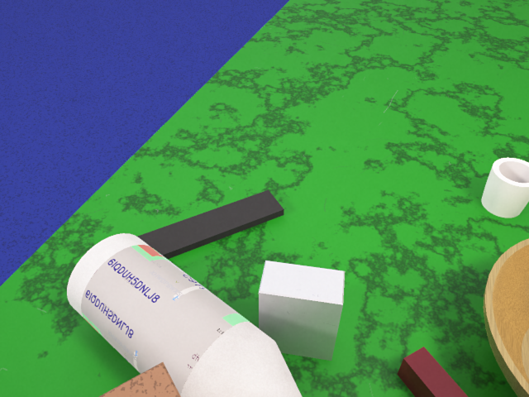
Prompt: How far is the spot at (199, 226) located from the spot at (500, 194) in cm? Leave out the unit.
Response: 24

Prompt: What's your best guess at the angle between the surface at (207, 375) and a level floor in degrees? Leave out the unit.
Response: 30

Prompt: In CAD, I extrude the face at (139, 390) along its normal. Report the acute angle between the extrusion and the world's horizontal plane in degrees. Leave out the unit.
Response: 90

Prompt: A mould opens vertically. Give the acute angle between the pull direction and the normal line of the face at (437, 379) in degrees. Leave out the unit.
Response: 0

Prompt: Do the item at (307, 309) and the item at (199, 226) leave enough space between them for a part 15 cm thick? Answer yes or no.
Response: No

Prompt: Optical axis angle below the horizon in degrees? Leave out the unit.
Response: 43

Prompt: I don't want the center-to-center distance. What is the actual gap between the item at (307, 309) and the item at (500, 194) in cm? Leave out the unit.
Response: 18

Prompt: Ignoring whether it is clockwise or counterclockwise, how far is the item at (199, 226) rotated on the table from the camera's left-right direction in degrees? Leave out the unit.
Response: 28

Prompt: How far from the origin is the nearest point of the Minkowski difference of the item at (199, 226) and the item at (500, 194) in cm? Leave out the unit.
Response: 17

